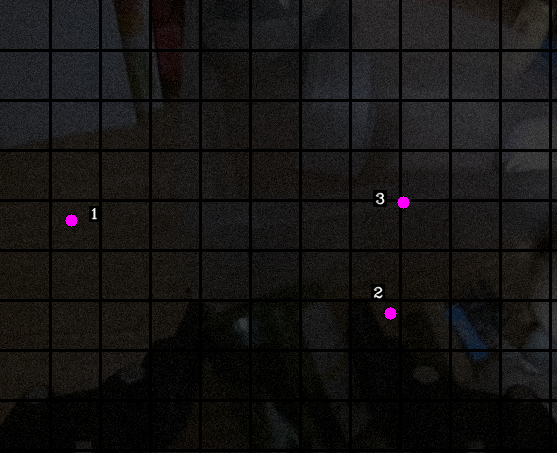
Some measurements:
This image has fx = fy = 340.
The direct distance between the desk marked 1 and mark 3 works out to 16 centimetres.
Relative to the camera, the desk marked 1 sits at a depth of 16 centimetres.
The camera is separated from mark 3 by 9 centimetres.
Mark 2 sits 15 centimetres from the camera.
